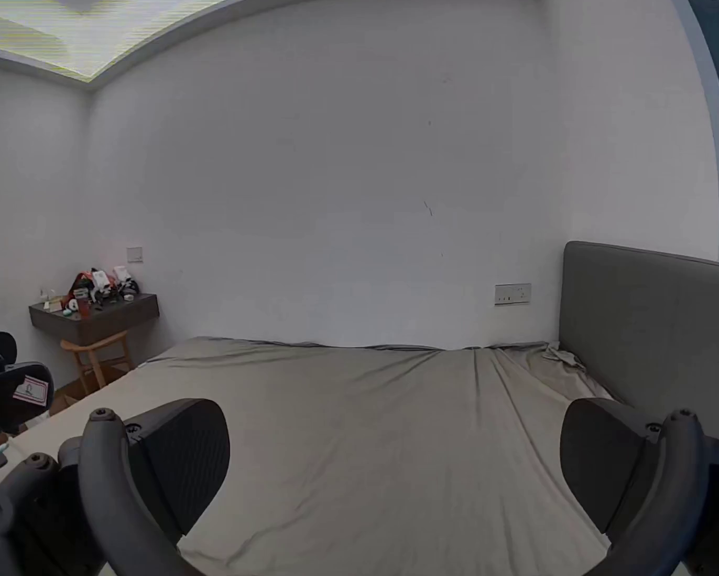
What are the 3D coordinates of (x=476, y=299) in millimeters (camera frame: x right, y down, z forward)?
(528, 59, 1280)

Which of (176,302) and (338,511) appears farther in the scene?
(176,302)

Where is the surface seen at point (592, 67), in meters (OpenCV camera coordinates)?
(0.899, -0.858, 0.695)

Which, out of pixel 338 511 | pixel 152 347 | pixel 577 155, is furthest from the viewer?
pixel 152 347

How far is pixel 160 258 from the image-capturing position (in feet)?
5.08

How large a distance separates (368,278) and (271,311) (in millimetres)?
525

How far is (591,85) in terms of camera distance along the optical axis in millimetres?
741

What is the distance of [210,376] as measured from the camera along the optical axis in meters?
1.14

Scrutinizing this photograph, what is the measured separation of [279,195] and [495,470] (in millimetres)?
1353

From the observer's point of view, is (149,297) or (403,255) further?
(149,297)

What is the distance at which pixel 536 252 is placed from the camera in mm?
1184

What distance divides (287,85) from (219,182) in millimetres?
594

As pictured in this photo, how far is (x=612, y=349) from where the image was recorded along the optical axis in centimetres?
75.6

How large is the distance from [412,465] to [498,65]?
1.61 m

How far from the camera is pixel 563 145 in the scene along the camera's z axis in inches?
41.26

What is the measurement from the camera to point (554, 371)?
3.237ft

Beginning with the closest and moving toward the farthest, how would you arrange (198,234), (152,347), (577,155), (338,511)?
(338,511) < (577,155) < (198,234) < (152,347)

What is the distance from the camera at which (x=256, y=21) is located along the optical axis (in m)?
1.16

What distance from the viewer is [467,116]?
111.4cm

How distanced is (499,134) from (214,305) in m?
1.67

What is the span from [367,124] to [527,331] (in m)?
1.23

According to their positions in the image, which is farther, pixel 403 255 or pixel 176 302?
pixel 176 302

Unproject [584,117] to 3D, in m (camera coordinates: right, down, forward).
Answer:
(0.931, -0.709, 0.864)
